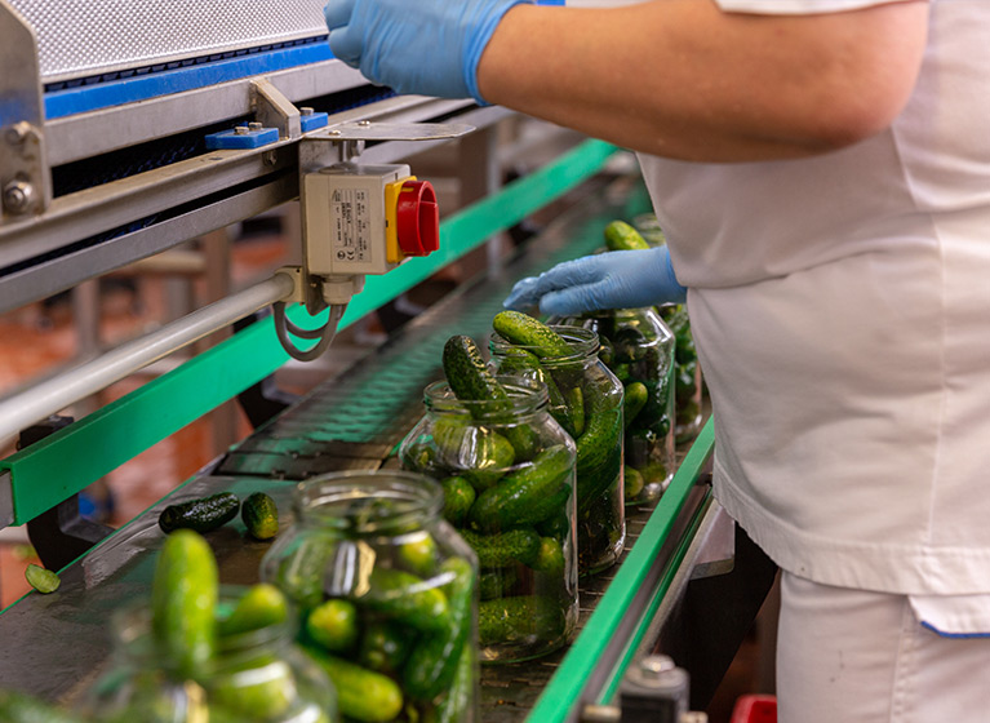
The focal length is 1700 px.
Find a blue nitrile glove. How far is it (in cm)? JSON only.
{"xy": [602, 284], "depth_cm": 167.2}
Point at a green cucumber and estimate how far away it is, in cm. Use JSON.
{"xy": [185, 603], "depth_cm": 99.0}
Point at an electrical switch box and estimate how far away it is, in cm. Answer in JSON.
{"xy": [367, 218], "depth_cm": 150.7}
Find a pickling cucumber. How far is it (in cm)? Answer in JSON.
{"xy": [445, 641], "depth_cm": 110.5}
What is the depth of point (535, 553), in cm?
132.5
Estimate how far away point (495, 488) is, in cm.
130.7
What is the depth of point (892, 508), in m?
1.342
